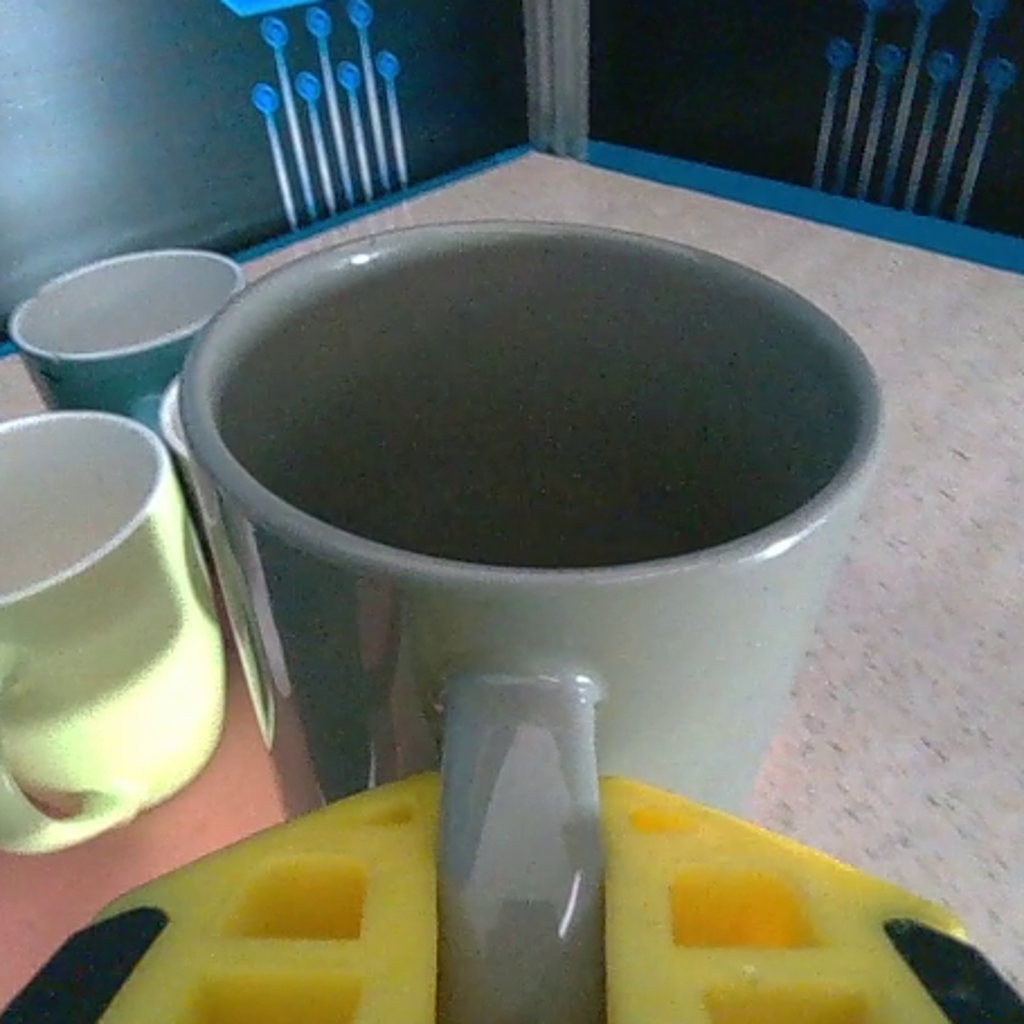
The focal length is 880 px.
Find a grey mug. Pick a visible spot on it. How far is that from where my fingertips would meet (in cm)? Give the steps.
Where the fingertips would meet: at (520, 824), depth ≈ 9.3 cm
Grey mug: at (689, 640), depth ≈ 7.9 cm
Ahead = object depth - fingertip depth = 7.9 - 9.3 = -1.4 cm
Right of the fingertips ≈ 1.5 cm
Down from the fingertips ≈ -2.2 cm
Distance = sqrt(ahead^2 + right^2 + down^2) = sqrt((-1.4)^2 + 1.5^2 + (-2.2)^2) = 3.0 cm
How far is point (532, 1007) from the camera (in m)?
0.061
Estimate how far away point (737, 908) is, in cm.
7.0
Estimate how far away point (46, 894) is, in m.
0.247
